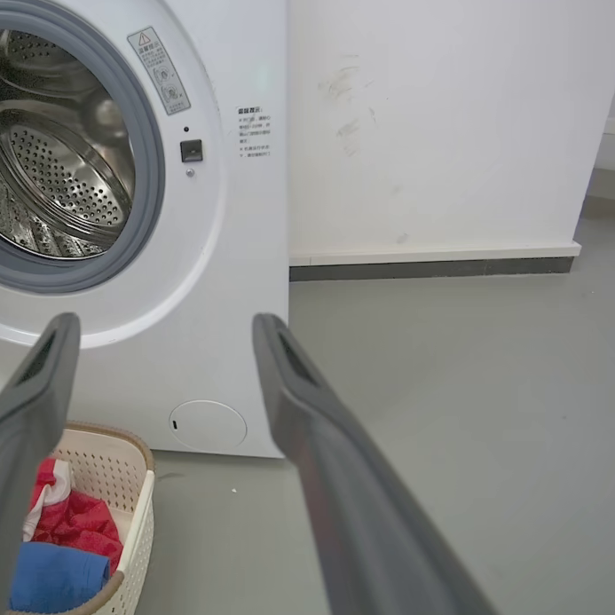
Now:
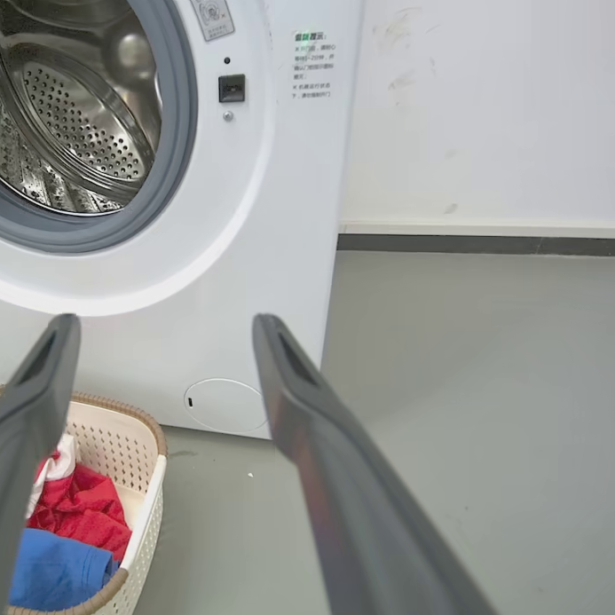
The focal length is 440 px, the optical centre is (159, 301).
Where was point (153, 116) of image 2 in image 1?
[129, 168]
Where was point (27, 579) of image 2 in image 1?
[33, 587]
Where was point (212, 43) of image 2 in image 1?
[173, 115]
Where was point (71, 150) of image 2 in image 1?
[55, 201]
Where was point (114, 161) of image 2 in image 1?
[95, 209]
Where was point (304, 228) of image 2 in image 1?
[260, 262]
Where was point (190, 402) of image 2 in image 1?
[175, 424]
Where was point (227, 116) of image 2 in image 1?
[189, 173]
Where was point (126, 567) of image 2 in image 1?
[122, 570]
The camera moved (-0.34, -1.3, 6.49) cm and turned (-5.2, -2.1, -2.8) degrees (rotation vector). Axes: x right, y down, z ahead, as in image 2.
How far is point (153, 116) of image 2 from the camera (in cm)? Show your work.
Same point in image 1: (129, 168)
Lens distortion: small
With the camera's turn undone = (129, 168) rotated by (5.2, 2.1, 2.8) degrees = (152, 122)
Parallax in y = 122 - 116 = 6 px, too small to triangulate
Depth by eye ~ 76.7 cm
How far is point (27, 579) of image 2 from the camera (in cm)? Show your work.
Same point in image 1: (33, 587)
Lens distortion: small
With the camera's turn undone = (33, 587) rotated by (5.2, 2.1, 2.8) degrees = (44, 525)
Parallax in y = 525 - 579 = -54 px
Pixels from centre = 525 - 301 = 224 px
Depth = (focal length * move down - pixels from centre * move ahead) / parallax = (440 * (-1.3) - 224 * 6.49) / (-54) = (-572 - 1453.76) / (-54) = -2025.76 / (-54) = 37.5 cm
